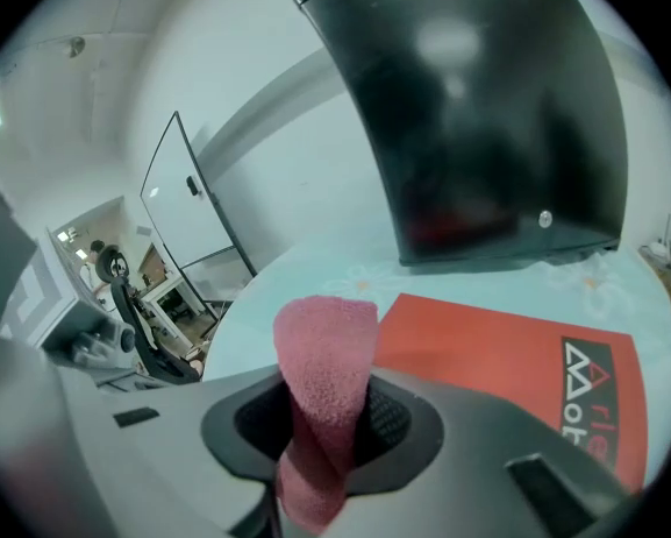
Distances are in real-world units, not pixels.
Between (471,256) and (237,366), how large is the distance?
0.373 meters

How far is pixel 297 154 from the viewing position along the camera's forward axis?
0.793 m

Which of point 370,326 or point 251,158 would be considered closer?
point 370,326

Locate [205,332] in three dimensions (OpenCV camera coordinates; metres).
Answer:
(-1.501, 0.731, 1.655)

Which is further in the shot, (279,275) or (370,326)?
(279,275)

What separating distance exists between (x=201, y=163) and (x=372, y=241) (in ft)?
4.277

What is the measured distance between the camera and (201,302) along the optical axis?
157.8 centimetres

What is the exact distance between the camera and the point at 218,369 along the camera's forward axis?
0.734 feet

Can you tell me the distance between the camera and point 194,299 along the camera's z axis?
202.3cm

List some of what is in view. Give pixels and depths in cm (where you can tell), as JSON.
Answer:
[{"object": "pink cloth", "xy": [326, 366], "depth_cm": 6.7}, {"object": "red book", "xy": [498, 354]}, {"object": "desk", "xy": [301, 283], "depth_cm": 39.0}]

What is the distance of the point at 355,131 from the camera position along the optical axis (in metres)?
0.658

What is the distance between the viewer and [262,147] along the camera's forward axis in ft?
2.687

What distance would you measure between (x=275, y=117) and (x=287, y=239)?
707 millimetres

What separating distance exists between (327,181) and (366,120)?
70.2 centimetres

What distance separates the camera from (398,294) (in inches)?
9.82

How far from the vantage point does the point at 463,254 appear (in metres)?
0.213

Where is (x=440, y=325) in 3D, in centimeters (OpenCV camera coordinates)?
(9.5, 5.0, 14.3)

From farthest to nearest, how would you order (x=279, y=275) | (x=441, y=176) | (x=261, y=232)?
(x=261, y=232)
(x=279, y=275)
(x=441, y=176)
